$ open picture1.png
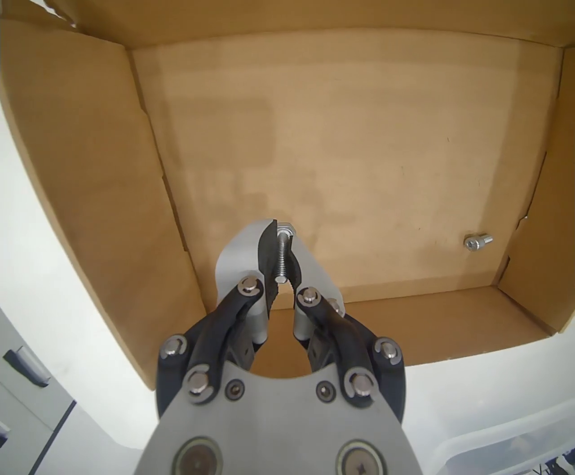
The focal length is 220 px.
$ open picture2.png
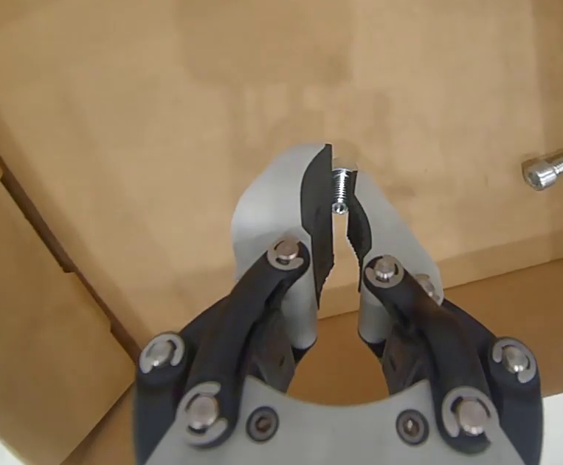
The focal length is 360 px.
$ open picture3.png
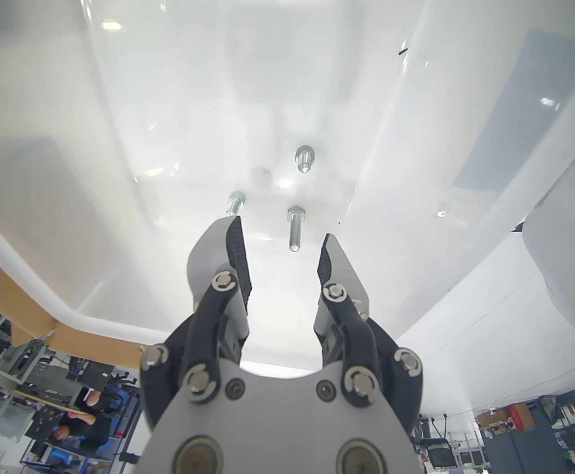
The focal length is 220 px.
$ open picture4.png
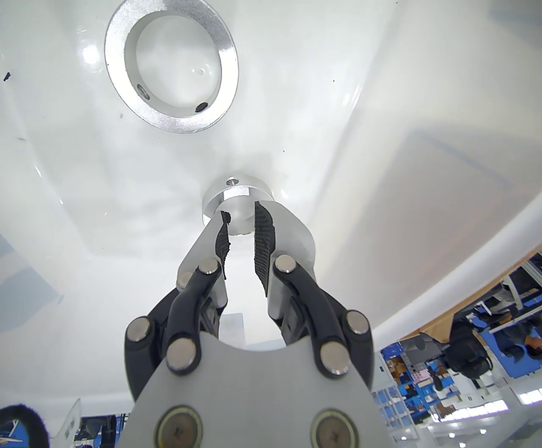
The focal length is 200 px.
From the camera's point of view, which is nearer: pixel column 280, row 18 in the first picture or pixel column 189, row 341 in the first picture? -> pixel column 189, row 341 in the first picture
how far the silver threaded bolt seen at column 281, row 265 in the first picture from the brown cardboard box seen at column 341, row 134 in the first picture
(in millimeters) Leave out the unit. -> 95
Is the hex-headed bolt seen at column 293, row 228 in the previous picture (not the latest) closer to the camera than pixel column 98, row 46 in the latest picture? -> Nope.
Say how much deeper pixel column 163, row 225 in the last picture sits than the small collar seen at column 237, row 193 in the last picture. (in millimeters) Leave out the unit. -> 22
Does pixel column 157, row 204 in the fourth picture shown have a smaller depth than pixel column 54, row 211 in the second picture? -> Yep.
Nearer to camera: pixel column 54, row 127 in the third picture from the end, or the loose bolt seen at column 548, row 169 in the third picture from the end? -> loose bolt seen at column 548, row 169 in the third picture from the end
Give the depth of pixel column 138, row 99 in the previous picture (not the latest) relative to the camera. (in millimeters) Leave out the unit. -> 129
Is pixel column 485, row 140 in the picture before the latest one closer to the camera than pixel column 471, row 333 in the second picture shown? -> Nope.
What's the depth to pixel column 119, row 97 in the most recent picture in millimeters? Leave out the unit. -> 92
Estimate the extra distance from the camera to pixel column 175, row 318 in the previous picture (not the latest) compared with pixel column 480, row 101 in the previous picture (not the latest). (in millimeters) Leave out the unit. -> 222
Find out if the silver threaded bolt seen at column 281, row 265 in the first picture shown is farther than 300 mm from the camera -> Nope.
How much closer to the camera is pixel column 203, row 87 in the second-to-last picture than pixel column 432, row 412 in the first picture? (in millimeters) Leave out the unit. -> 176
